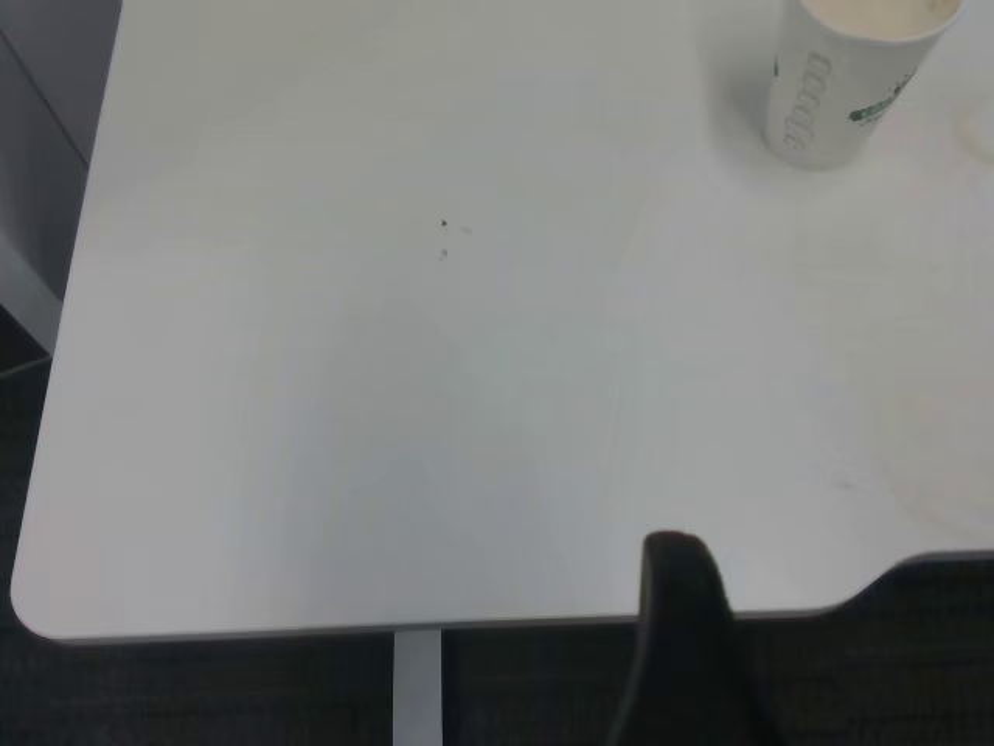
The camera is 48 cm above the table.
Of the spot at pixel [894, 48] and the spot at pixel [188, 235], the spot at pixel [188, 235] is lower.
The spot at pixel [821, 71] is 9 cm above the table.
